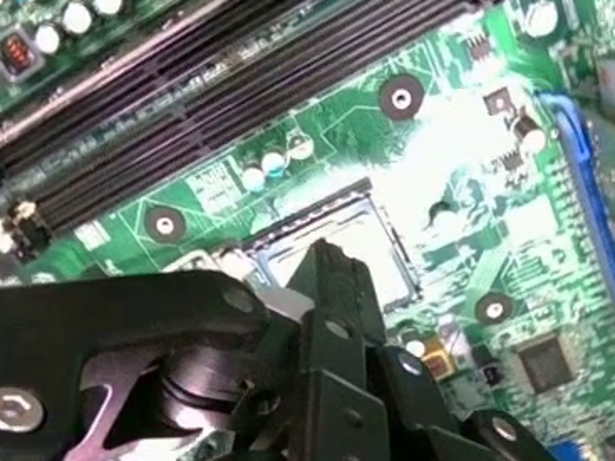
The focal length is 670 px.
Query: in the picture, is the chip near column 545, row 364 down or up relative to the green motherboard near column 429, row 163?
Options: up | down
Result: down
Query: Should the green motherboard near column 429, row 163 be slid right or left to be centred horizontally, assuming the camera doesn't move?
Options: left | right
Result: left
Query: Is the width of the chip smaller than 3cm?
Options: Yes | No
Result: Yes
